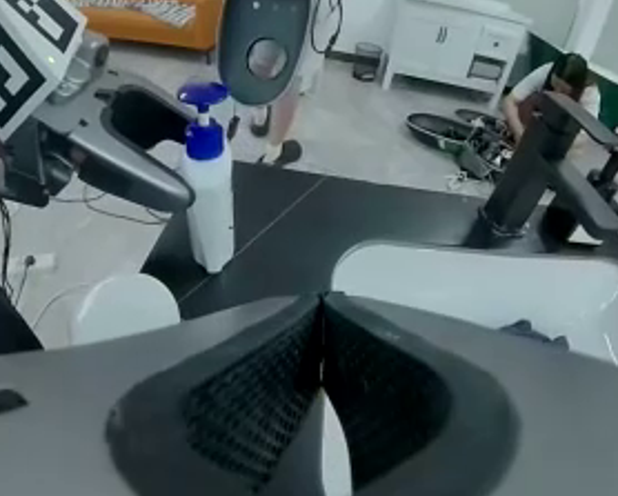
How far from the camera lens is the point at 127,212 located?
1.302m

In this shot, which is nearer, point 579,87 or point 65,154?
point 65,154

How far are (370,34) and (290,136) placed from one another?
1.395 m

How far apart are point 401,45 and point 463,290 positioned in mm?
2299

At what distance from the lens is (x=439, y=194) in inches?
17.27

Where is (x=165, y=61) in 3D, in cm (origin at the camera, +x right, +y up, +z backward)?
(-116.0, 137.7, -222.9)

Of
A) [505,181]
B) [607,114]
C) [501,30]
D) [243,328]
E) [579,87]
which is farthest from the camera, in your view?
[607,114]

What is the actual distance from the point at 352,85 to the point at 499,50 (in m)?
1.191

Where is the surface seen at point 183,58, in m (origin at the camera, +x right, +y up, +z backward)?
(-1.037, 1.429, -2.285)

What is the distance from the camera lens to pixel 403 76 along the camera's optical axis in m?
2.510

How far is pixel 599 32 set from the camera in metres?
2.011

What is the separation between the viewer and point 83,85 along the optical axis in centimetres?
19.3

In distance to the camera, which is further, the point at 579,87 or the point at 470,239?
the point at 579,87

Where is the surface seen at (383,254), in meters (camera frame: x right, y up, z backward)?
(0.083, -0.009, -0.384)

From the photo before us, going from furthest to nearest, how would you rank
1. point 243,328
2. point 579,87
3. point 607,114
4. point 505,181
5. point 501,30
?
point 607,114
point 501,30
point 579,87
point 505,181
point 243,328

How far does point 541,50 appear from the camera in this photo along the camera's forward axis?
1966mm

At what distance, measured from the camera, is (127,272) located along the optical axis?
1148mm

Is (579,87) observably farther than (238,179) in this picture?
Yes

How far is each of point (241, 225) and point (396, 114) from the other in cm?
204.0

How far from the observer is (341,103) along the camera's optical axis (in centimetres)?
211.9

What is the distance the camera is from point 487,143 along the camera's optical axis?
176.3 centimetres

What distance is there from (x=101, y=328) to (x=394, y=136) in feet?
6.647

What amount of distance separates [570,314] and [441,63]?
7.683ft
